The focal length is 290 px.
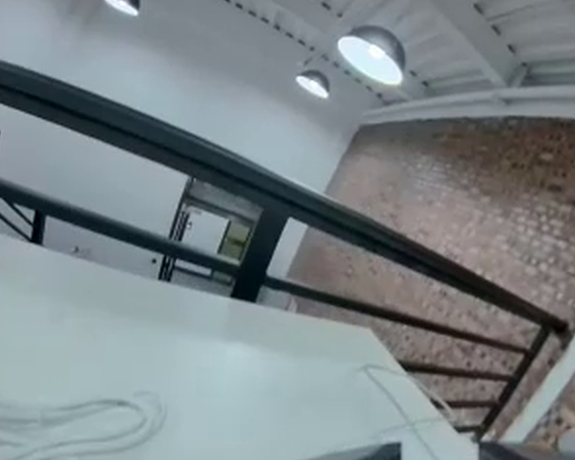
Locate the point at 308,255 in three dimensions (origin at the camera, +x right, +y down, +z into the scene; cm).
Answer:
(34.8, 44.2, 537.8)

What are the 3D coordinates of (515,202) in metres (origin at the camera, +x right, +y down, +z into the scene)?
(1.610, -0.290, 1.744)

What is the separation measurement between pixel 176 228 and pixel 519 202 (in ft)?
17.45

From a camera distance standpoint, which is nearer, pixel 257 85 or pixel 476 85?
pixel 476 85

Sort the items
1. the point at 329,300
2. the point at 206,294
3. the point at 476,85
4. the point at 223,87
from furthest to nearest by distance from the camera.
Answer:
the point at 223,87 → the point at 476,85 → the point at 329,300 → the point at 206,294

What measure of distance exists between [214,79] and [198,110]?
543 mm

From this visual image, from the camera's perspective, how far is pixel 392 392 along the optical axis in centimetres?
41.9

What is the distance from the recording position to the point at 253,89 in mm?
5182

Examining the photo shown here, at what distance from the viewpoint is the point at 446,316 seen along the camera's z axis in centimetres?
195.3

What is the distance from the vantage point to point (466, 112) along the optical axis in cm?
274.7

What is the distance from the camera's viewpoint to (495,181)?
201.6 cm

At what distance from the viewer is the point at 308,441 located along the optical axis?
280mm

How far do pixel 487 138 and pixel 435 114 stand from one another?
1.17 metres

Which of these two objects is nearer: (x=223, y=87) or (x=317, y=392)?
(x=317, y=392)

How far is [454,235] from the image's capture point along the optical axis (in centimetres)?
223.6

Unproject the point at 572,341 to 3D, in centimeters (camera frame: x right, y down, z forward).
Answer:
(134.2, 50.6, 89.0)

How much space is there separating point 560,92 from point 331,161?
169.51 inches

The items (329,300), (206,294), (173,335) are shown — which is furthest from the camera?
(329,300)

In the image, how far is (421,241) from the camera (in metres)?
2.65

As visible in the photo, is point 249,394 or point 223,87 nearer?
point 249,394

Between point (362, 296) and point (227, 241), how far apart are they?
3380 millimetres

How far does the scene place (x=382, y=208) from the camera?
11.932ft

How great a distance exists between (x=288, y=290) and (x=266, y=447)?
1.778 feet
